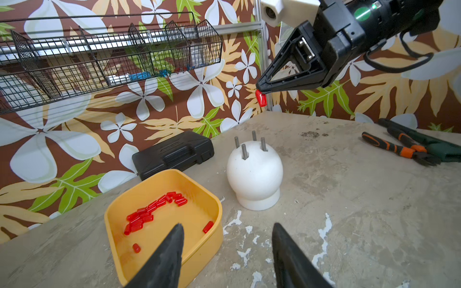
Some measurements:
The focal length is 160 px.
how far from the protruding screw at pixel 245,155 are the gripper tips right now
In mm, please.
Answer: 210 millimeters
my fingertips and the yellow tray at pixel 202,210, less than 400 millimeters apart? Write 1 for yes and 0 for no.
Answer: 1
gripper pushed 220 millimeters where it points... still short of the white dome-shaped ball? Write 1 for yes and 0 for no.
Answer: 0
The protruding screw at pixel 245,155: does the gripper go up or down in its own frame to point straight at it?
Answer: down
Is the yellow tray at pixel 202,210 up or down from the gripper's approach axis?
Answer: down
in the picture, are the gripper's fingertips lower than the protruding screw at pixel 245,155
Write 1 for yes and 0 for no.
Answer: 1
